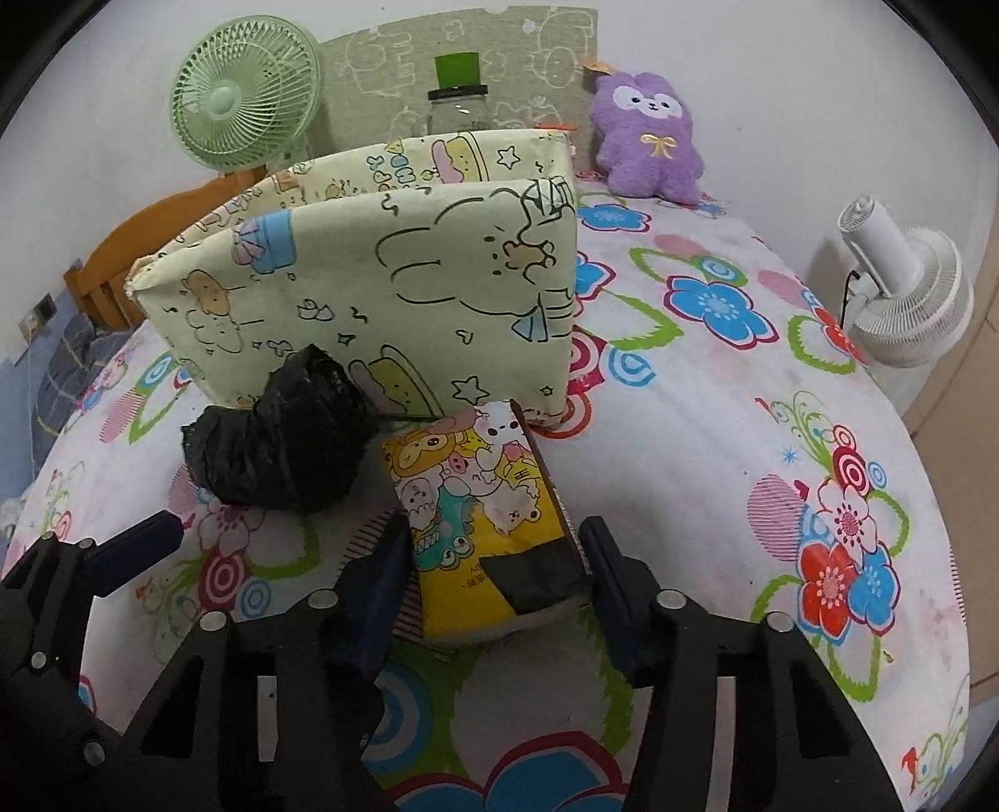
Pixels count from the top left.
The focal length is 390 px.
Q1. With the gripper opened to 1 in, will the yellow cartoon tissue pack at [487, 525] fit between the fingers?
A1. No

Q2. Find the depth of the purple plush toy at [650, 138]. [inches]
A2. 13.0 in

